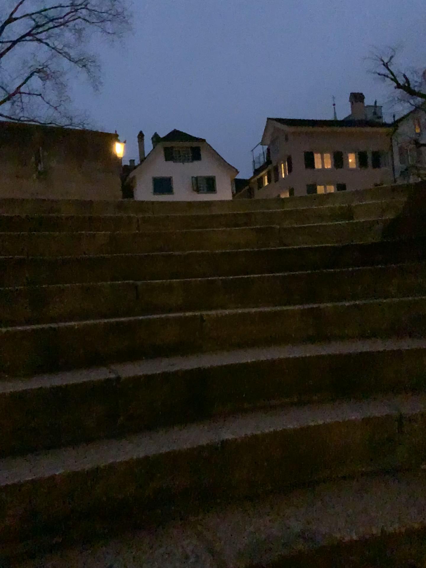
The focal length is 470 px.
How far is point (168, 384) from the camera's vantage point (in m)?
1.66

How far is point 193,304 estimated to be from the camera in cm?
232

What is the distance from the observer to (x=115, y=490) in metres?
1.25

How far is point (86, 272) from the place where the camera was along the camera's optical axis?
98.0 inches

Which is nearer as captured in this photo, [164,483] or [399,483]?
[164,483]

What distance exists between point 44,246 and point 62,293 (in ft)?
1.87

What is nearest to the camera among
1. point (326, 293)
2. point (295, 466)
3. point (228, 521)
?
point (228, 521)

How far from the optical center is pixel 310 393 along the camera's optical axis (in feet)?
5.91

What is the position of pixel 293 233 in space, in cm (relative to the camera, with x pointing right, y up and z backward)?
(56, 31, -324)

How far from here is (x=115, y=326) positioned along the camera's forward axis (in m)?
2.00

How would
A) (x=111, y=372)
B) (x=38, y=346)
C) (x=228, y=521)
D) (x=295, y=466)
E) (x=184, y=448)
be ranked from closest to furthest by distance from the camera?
(x=228, y=521), (x=184, y=448), (x=295, y=466), (x=111, y=372), (x=38, y=346)

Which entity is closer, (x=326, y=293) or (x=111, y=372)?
(x=111, y=372)

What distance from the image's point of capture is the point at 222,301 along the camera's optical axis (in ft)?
7.72

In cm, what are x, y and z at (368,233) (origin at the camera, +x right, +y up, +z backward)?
(106, 31, -321)

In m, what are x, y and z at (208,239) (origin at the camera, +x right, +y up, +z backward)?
(-0.02, 0.25, -3.06)

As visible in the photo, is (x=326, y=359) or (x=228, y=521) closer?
(x=228, y=521)

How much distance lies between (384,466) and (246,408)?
488mm

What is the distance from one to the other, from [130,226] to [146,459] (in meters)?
2.04

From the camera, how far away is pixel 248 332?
2109mm

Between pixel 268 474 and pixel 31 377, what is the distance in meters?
0.85

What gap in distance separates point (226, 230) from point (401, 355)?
5.30 feet

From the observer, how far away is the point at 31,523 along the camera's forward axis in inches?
46.4

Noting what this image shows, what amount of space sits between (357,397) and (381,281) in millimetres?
926
